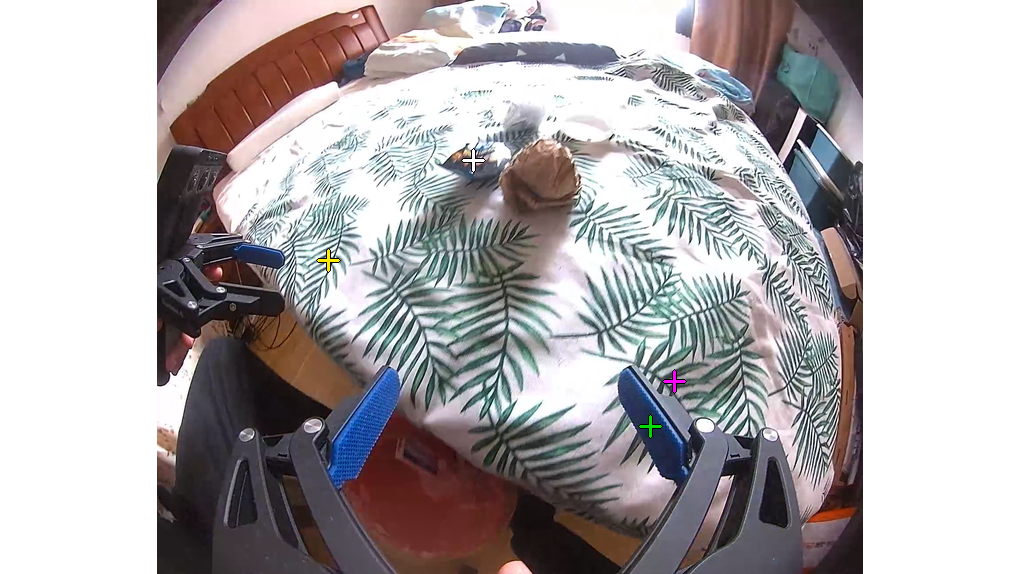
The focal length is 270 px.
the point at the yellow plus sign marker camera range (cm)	25.6
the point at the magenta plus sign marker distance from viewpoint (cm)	15.4
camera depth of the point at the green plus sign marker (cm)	7.9
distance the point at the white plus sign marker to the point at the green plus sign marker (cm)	28.3
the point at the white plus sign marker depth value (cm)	26.8
